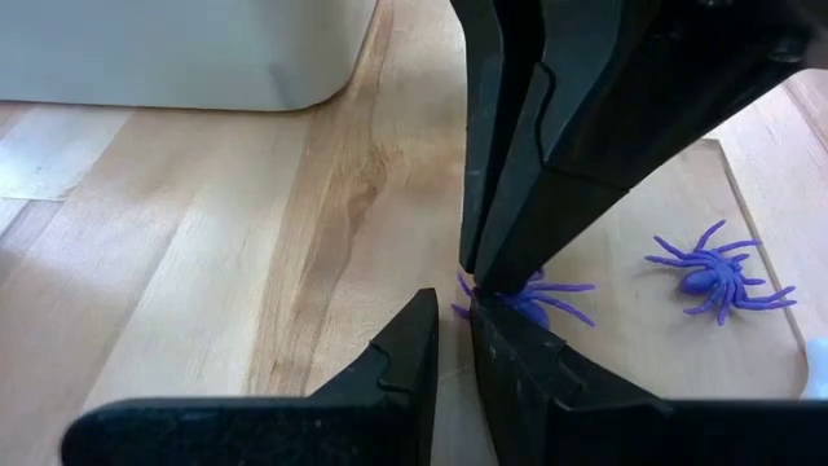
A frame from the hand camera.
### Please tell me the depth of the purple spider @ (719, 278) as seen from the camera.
11.1 cm

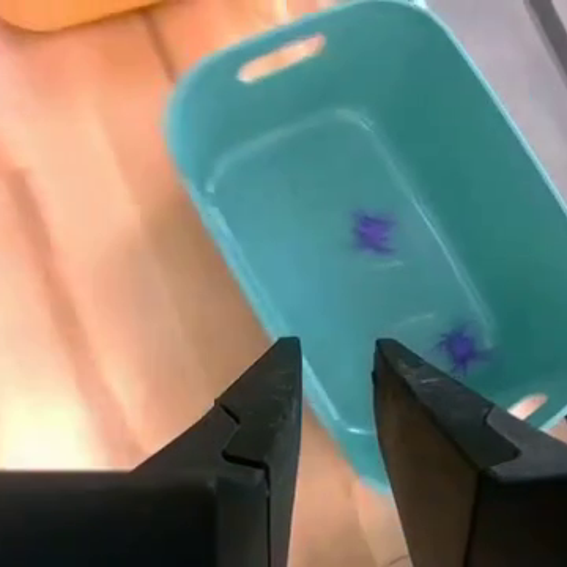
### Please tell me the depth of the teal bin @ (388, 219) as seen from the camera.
29.6 cm

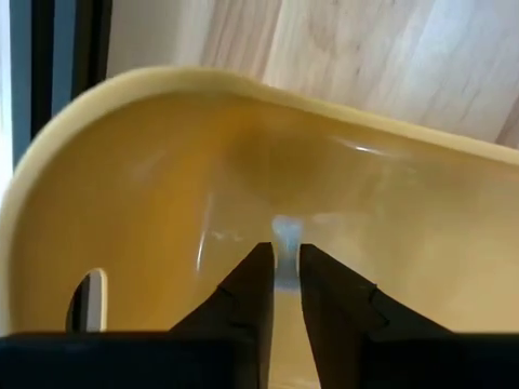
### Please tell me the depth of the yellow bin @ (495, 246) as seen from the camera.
12.4 cm

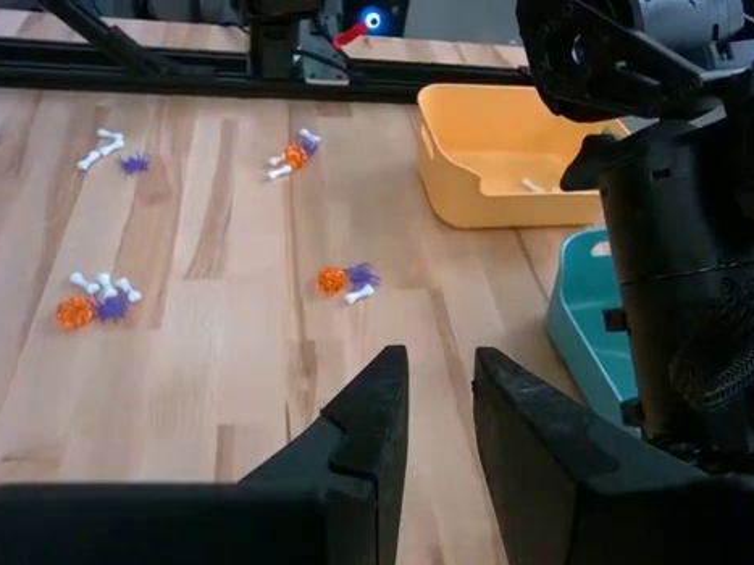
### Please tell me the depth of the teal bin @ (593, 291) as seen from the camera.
44.3 cm

